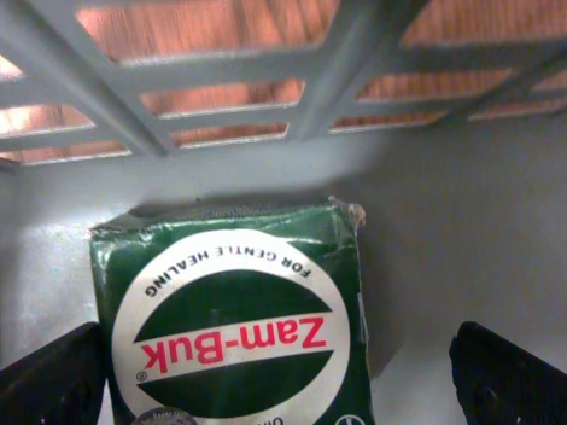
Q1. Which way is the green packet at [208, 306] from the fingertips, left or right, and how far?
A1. Left: 0.015 m

